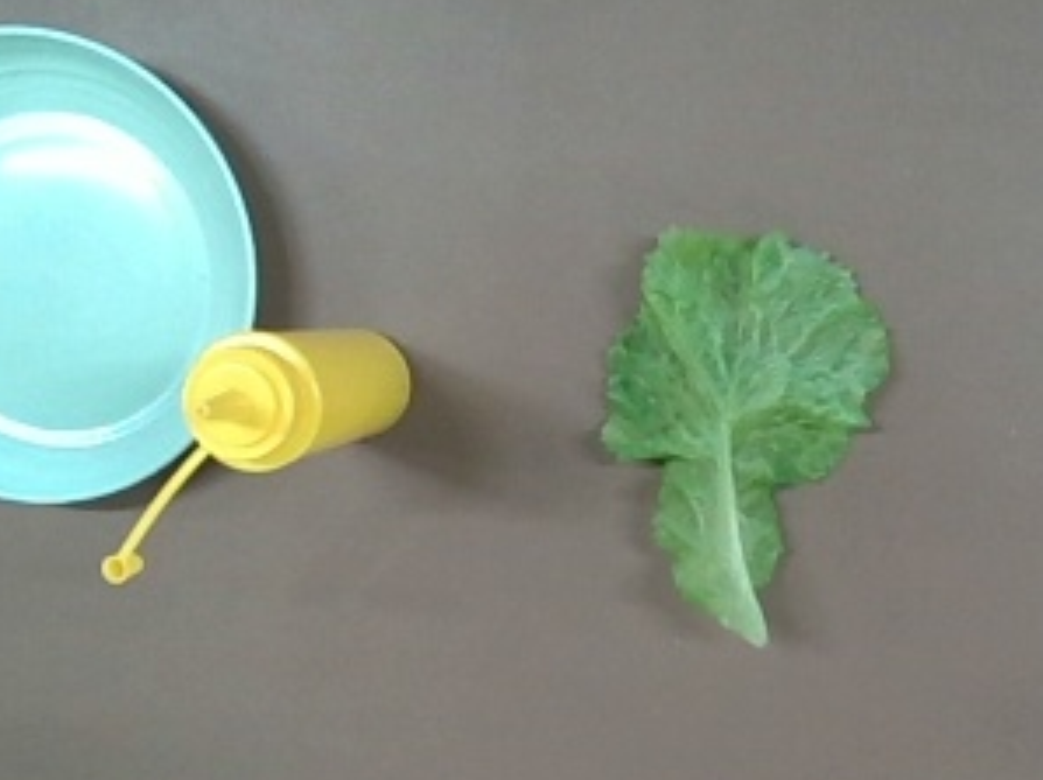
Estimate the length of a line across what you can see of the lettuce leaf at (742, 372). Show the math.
Real span ≈ 14.1 cm
Endpoints: (661, 547), (801, 246)
Span in pixels = √((801 − 661)² + (547 − 246)²) = 332 px
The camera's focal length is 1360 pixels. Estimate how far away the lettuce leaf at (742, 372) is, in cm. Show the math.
Distance = focal length × real span ÷ span in pixels = 1360 × 14.1 ÷ 332 = 57.8 cm
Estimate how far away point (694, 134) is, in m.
0.570
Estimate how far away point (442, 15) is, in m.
0.567
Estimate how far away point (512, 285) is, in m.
0.586
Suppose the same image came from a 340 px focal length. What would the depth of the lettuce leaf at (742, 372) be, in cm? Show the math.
Distance = focal length × real span ÷ span in pixels = 340 × 14.1 ÷ 332 = 14.4 cm
